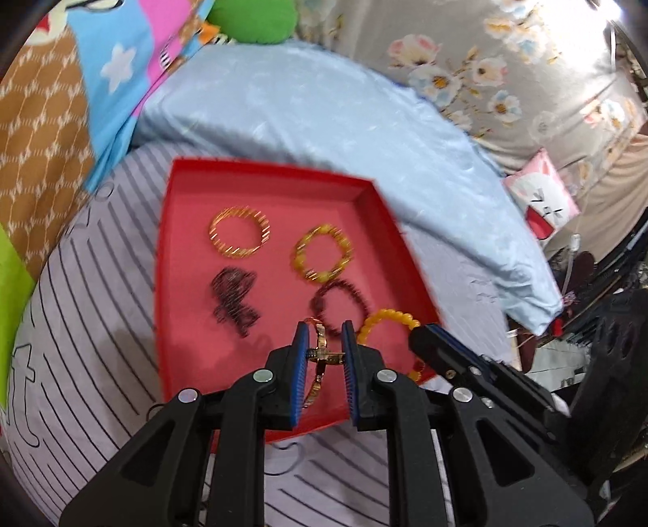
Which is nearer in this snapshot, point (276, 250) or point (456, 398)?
point (456, 398)

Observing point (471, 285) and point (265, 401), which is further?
point (471, 285)

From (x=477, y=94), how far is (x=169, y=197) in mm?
1167

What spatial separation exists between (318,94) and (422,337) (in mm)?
500

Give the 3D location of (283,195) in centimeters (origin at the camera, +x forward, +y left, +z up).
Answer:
(28.1, 4.7, 8.0)

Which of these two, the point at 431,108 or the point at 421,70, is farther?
the point at 431,108

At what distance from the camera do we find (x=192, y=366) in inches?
6.17

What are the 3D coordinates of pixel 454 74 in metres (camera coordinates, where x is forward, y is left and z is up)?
(0.693, -0.532, 0.770)

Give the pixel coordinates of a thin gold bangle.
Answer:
[320, 345]

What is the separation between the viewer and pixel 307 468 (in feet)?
0.486

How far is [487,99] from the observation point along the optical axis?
2.389 feet

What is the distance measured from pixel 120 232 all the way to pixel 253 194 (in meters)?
0.151

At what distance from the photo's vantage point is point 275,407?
68mm

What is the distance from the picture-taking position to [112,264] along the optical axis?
0.529ft

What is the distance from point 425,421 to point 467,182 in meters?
0.677

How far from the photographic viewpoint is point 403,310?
265 mm

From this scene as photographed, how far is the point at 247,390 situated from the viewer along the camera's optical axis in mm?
70

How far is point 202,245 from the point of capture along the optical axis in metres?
0.211
